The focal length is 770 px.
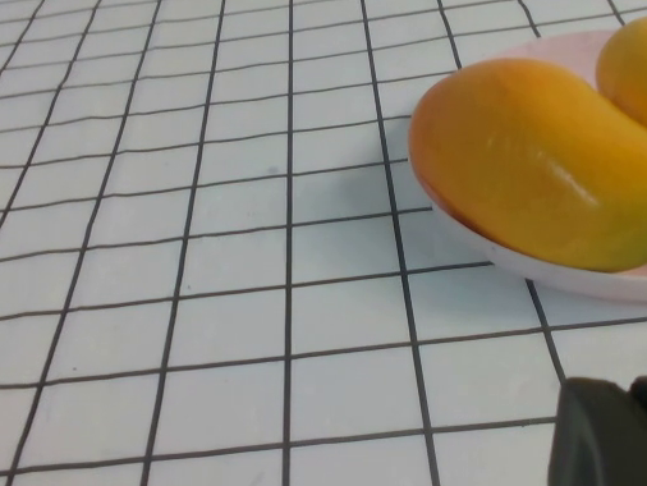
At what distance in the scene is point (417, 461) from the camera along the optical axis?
0.257 meters

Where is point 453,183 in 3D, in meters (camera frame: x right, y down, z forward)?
(0.052, -0.024, 0.309)

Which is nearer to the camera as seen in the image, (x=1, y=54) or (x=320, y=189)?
(x=320, y=189)

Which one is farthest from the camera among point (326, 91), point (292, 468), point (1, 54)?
point (1, 54)

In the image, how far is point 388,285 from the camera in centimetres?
32.3

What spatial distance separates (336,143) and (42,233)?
0.157 m

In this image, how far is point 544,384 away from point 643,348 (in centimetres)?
3.9

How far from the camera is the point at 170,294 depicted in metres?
0.339

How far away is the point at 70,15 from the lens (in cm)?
59.9

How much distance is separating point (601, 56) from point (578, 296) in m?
0.111

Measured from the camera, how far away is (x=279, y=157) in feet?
1.338

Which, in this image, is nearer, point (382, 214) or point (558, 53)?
point (382, 214)

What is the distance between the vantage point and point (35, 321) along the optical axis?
33.9 cm

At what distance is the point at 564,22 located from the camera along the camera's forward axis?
1.559 ft

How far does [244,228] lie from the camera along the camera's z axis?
0.367 meters

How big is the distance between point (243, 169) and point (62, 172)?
0.347ft

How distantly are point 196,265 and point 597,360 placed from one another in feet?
0.578

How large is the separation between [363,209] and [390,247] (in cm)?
3.1

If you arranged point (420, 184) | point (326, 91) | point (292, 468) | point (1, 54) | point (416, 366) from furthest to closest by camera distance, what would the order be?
point (1, 54), point (326, 91), point (420, 184), point (416, 366), point (292, 468)

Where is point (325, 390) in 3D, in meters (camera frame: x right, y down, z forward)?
(0.001, 0.055, 0.285)

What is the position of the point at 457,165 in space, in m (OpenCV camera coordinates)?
(0.053, -0.030, 0.306)

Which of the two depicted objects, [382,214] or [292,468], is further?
[382,214]

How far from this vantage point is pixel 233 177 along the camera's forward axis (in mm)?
401
